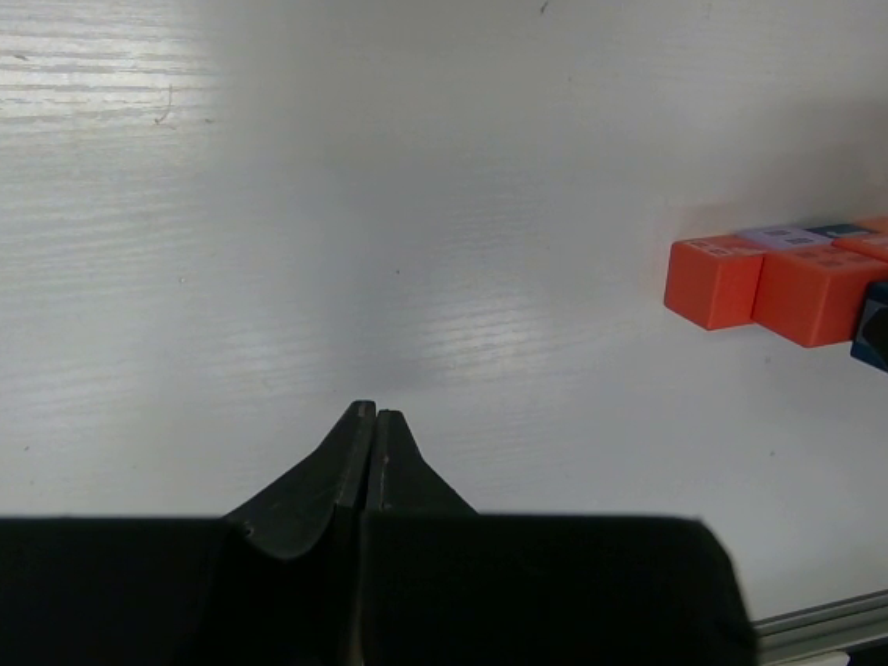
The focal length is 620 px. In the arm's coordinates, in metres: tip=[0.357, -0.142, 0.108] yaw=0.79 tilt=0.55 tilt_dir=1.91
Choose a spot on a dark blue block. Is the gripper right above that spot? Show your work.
Dark blue block: at (885, 293)
Going straight down, the gripper lands at: (321, 300)
Offset right in the picture: about 0.185 m
Offset up in the picture: about 0.011 m
Picture right, in the arm's axes = (cos(yaw), sin(yaw)) = (cos(0.79), sin(0.79)) = (0.704, 0.710)
Picture up, in the arm's axes = (-sin(yaw), cos(yaw)) = (-0.710, 0.704)
Move = offset right * picture right + offset up * picture up = 0.185 * (0.704, 0.710) + 0.011 * (-0.710, 0.704) = (0.122, 0.139) m
Target = tip + move = (0.357, -0.142) + (0.122, 0.139) = (0.479, -0.003) m
Length of the move = sqrt(0.122^2 + 0.139^2) = 0.185 m
Lined up (within 0.02 m)? 0.185 >= 0.02, so no
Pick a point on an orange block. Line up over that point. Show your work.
Orange block: at (812, 289)
Going straight down, the gripper lands at: (321, 300)
Offset right in the picture: about 0.170 m
Offset up in the picture: about 0.009 m
Picture right, in the arm's axes = (cos(yaw), sin(yaw)) = (cos(0.79), sin(0.79)) = (0.704, 0.710)
Picture up, in the arm's axes = (-sin(yaw), cos(yaw)) = (-0.710, 0.704)
Move = offset right * picture right + offset up * picture up = 0.170 * (0.704, 0.710) + 0.009 * (-0.710, 0.704) = (0.113, 0.127) m
Target = tip + move = (0.357, -0.142) + (0.113, 0.127) = (0.470, -0.015) m
Length of the move = sqrt(0.113^2 + 0.127^2) = 0.170 m
Lined up already (within 0.02 m)? 0.170 >= 0.02, so no
